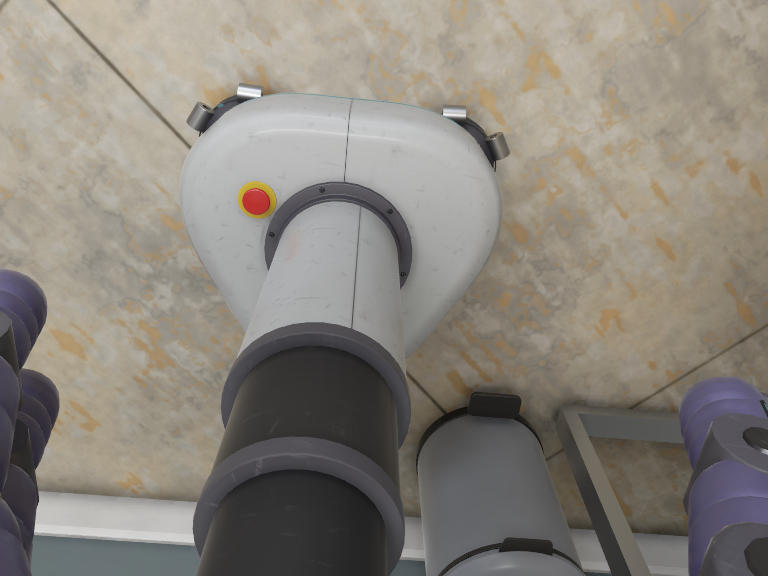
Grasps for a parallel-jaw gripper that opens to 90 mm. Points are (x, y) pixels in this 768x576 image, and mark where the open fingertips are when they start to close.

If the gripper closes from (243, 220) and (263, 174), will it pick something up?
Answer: Yes

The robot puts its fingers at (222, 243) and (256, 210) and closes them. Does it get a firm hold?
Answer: No

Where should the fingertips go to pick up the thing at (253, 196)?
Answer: [[254, 177], [259, 220]]

